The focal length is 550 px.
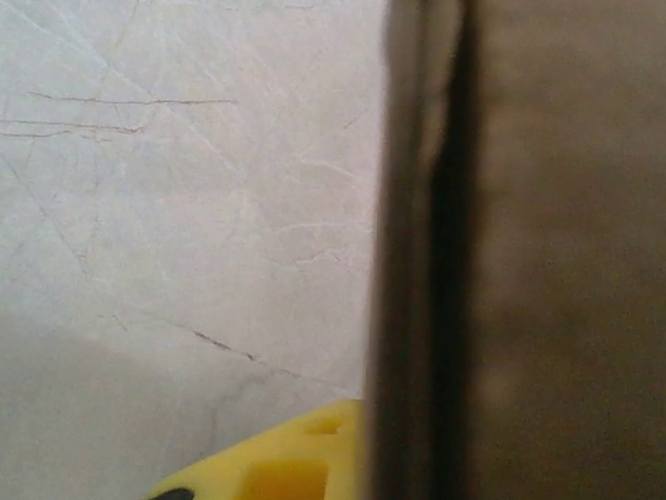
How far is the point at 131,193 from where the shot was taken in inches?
4.87

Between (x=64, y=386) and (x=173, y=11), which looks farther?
(x=173, y=11)

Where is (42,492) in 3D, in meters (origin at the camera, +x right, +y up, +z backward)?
(-0.053, -0.044, -0.106)

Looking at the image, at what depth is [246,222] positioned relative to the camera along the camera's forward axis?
0.468 feet

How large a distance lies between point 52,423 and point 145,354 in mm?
21

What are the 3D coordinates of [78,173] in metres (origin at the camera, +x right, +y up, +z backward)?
(-0.053, 0.016, -0.117)

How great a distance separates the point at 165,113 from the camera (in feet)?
0.431

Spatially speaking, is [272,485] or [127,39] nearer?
[272,485]

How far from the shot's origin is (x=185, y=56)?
137 mm

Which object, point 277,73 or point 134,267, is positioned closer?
point 134,267

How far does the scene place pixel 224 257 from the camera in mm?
137

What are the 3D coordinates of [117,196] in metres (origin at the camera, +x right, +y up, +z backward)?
(-0.047, 0.012, -0.122)

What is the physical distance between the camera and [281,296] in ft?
0.481

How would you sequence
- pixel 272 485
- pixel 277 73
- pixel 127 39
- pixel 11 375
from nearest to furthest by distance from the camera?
pixel 272 485, pixel 11 375, pixel 127 39, pixel 277 73

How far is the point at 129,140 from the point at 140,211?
0.016 meters

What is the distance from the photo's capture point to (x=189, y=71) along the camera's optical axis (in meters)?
0.137

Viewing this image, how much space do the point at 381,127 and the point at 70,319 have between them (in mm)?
112

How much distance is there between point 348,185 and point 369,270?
1.06 inches

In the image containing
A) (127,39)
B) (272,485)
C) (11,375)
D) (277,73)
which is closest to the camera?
(272,485)

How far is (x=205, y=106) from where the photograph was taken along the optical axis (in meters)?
0.139

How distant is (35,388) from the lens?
107mm

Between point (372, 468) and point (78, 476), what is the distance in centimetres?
7.0

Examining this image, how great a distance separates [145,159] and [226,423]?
6.4cm
